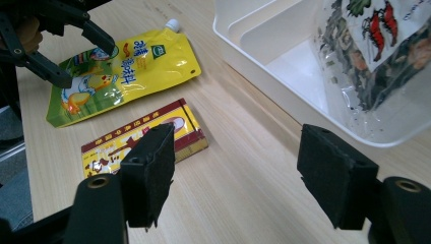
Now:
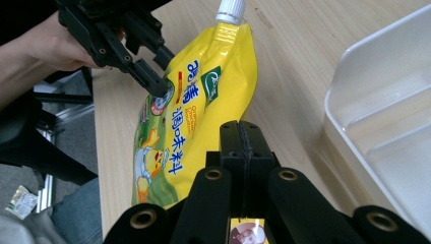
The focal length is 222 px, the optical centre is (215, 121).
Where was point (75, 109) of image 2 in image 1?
out of view
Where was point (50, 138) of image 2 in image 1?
out of view
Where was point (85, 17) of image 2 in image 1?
out of view
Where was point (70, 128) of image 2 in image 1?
out of view
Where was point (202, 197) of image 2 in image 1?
on the gripper
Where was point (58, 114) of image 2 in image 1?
out of view
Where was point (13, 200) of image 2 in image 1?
out of view
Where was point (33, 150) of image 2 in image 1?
out of view
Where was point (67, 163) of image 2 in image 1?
out of view
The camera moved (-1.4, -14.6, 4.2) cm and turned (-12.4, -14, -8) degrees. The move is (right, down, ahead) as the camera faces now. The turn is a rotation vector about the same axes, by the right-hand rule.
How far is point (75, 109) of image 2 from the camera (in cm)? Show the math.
In image 1: out of view, so can't triangulate
Estimated depth ≈ 130.4 cm
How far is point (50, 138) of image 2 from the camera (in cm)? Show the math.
In image 1: out of view, so can't triangulate
Estimated depth ≈ 126.2 cm
